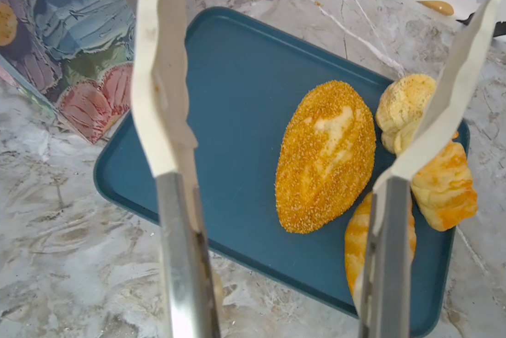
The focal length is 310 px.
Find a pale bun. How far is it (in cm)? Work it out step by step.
Pixel: (400, 106)
Opposite edges: (384, 144), (417, 74)
Size in pixels = √((417 − 384)² + (144 − 74)²) = 77 px
Real size ≈ 8.4 cm
Distance = focal length × real size ÷ size in pixels = 310 × 8.4 ÷ 77 = 33.8 cm
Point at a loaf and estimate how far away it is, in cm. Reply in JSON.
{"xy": [324, 163], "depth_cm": 29.7}
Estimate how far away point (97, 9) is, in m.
0.269
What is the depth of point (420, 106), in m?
0.343
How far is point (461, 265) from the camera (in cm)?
34.5
